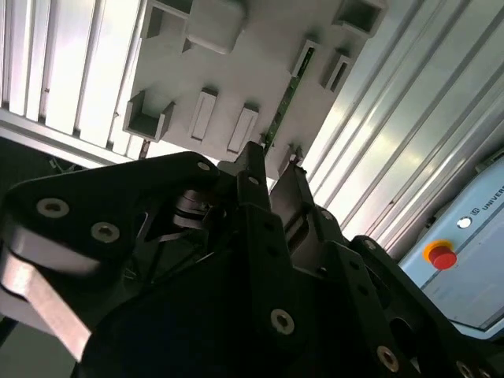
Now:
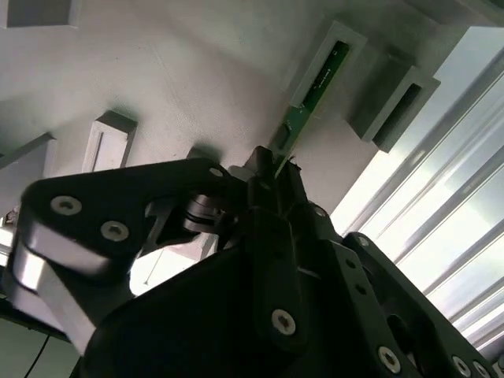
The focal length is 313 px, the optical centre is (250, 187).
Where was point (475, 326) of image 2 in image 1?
[410, 204]
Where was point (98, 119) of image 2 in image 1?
[202, 90]
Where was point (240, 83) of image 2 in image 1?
[267, 68]
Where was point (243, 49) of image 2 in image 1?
[268, 53]
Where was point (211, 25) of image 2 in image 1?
[254, 43]
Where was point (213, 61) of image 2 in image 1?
[255, 60]
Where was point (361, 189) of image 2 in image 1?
[331, 120]
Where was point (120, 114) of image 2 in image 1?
[210, 88]
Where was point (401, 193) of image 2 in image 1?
[353, 120]
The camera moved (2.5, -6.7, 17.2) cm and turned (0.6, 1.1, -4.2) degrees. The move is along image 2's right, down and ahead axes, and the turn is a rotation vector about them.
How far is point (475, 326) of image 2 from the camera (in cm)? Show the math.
Same point in image 1: (410, 204)
Lens distortion: small
With the camera's turn undone = (410, 204) rotated by (-0.6, -1.1, 4.2) degrees = (401, 218)
Shift in y = 218 − 326 = -108 px
Pixels from centre = 218 − 187 = 31 px
Depth = (focal length × move down − pixels from centre × move ahead) / shift = (313 × (-6.7) − 31 × 17.2) / (-108) = (-2097.1 − 533.2) / (-108) = -2630.3 / (-108) = 24.4 cm
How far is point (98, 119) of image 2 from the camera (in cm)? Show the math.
Same point in image 1: (202, 90)
Lens distortion: small
With the camera's turn undone = (202, 90) rotated by (-0.6, -1.1, 4.2) degrees = (203, 90)
Shift in x = 203 − 98 = 105 px
Pixels from centre = 203 − 250 = -47 px
Depth = (focal length × move right − pixels from centre × move ahead) / shift = (313 × 2.5 − (-47) × 17.2) / 105 = (782.5 − (-808.4)) / 105 = 1590.9 / 105 = 15.2 cm
